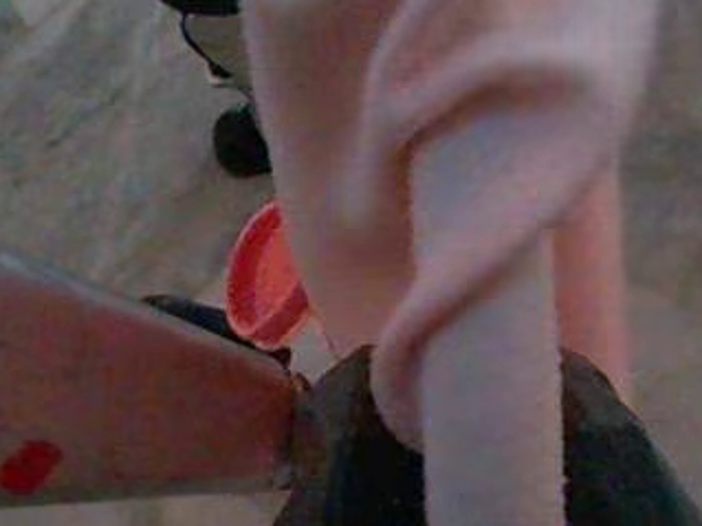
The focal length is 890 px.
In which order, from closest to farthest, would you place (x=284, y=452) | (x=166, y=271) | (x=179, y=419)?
(x=179, y=419) < (x=284, y=452) < (x=166, y=271)

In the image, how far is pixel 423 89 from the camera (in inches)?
2.71

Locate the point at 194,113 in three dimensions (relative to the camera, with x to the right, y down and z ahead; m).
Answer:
(-0.139, -0.133, 0.812)

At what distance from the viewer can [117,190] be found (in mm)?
806

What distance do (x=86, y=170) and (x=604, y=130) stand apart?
79.8 cm

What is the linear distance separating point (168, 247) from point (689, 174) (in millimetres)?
453

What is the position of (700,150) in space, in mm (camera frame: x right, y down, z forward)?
(299, -96, 751)

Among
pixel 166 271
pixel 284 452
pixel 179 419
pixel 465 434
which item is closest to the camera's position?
pixel 465 434

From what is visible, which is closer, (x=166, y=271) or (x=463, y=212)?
(x=463, y=212)

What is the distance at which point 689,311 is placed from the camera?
28.41 inches

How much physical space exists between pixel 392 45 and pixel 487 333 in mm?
27

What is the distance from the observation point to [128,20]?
0.85 metres

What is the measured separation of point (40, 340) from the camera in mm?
251

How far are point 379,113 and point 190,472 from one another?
276 mm

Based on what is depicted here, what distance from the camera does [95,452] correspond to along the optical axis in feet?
0.90

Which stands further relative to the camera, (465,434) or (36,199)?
(36,199)

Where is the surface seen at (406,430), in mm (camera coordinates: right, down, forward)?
(4, 12, 65)

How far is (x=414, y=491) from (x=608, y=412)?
0.02 metres

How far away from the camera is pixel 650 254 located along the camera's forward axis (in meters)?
0.74

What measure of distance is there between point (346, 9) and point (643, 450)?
46mm

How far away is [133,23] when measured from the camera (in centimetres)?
84.5

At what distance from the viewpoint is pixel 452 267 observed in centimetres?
6.1
